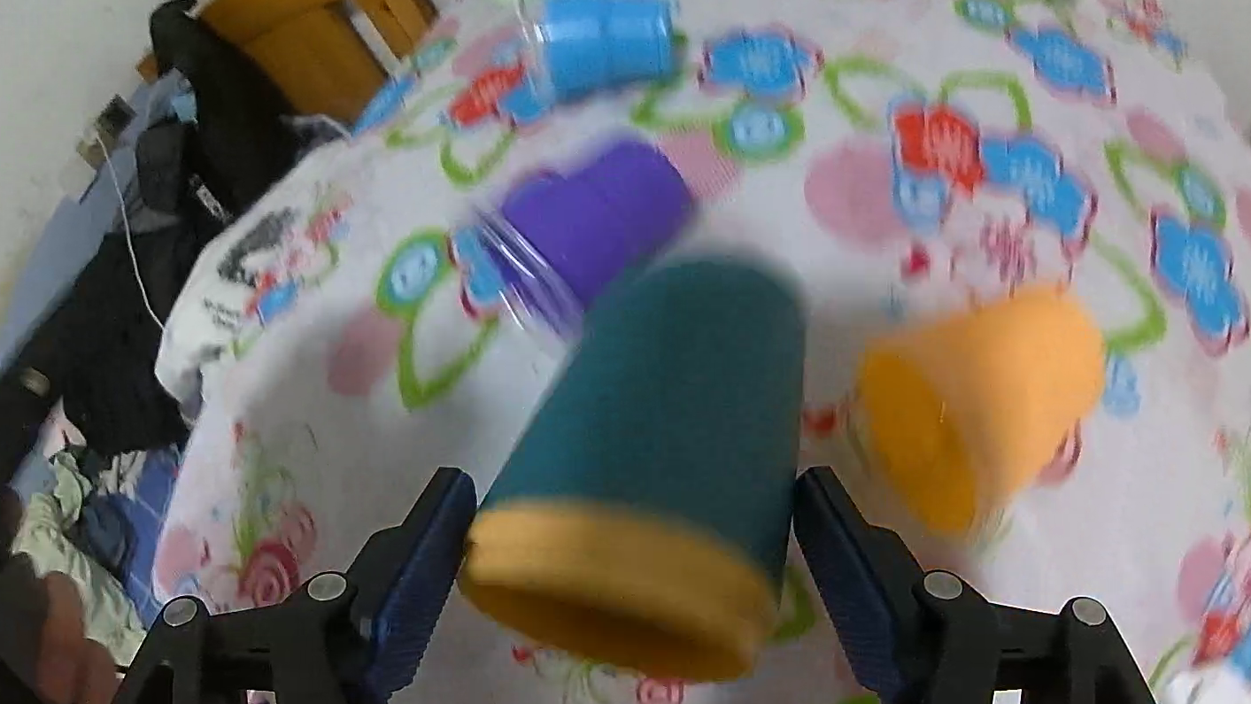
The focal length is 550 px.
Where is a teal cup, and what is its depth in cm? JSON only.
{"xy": [656, 428], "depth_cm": 9.9}
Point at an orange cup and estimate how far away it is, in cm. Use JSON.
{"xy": [982, 403], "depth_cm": 11.6}
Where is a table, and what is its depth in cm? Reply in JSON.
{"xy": [1079, 153], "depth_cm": 21.3}
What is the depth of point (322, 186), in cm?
36.4
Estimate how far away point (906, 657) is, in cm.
6.0
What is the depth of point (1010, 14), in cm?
27.3
